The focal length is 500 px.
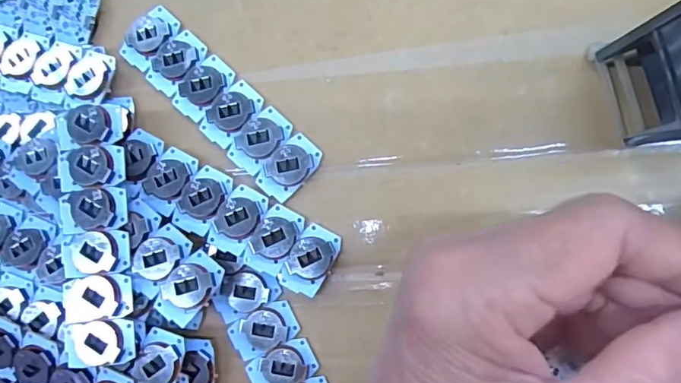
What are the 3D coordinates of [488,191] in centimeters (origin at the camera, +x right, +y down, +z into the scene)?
(6.1, 0.0, 21.2)

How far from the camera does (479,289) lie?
12.4 centimetres

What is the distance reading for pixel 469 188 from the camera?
0.213m

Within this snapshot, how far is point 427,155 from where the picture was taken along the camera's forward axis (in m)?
0.218

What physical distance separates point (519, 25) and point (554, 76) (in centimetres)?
2.6

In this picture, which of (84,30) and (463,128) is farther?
(84,30)

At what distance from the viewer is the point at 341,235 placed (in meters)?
0.218

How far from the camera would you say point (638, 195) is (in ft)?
0.669

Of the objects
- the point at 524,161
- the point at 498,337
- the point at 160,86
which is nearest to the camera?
the point at 498,337

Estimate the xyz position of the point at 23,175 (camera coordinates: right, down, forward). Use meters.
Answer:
(-0.141, -0.007, 0.221)

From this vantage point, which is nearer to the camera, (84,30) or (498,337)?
(498,337)

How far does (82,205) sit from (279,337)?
0.099 m

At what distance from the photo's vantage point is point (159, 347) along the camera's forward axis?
0.655ft

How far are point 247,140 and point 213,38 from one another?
0.170 feet

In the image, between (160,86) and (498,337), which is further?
(160,86)

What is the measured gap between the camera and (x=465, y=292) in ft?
0.408

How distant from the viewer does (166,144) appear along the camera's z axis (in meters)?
0.228

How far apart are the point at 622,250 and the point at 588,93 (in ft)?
0.325

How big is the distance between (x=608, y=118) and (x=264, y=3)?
0.508 ft

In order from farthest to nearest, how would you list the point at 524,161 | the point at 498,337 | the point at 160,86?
1. the point at 160,86
2. the point at 524,161
3. the point at 498,337

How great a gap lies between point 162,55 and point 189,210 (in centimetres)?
7.3

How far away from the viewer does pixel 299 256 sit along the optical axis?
0.212 meters

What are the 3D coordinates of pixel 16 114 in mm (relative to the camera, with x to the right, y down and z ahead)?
(-156, -37, 241)
